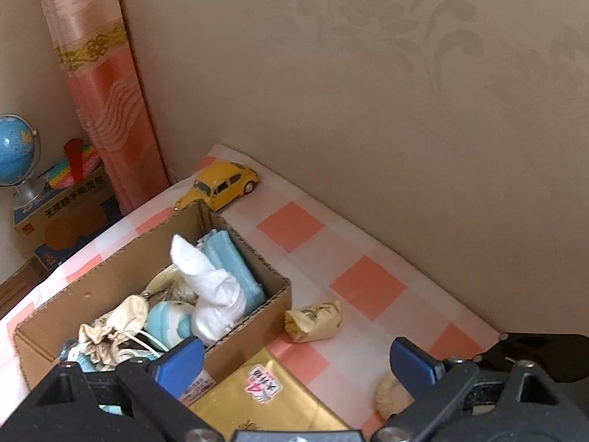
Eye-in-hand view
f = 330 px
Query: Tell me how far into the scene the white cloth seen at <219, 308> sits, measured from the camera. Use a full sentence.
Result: Seen from the camera, the white cloth seen at <219, 308> lies at a depth of 23.6 cm.
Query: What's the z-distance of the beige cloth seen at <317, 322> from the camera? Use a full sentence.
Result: The estimated depth of the beige cloth seen at <317, 322> from the camera is 26.4 cm.
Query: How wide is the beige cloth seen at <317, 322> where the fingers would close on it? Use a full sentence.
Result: The beige cloth seen at <317, 322> is approximately 3.0 cm in width.
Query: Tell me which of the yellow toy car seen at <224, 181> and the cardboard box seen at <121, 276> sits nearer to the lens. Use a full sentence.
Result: Checking the yellow toy car seen at <224, 181> against the cardboard box seen at <121, 276>, the one with less depth is the cardboard box.
